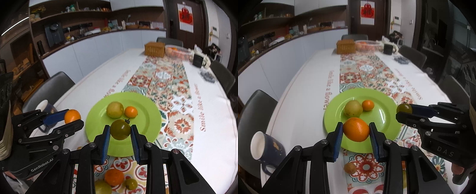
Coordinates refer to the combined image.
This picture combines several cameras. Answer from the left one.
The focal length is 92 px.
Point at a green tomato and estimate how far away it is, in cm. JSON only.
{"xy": [120, 129], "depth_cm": 10.9}
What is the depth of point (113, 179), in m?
0.132
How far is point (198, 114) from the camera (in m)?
0.234
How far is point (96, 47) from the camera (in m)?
1.109
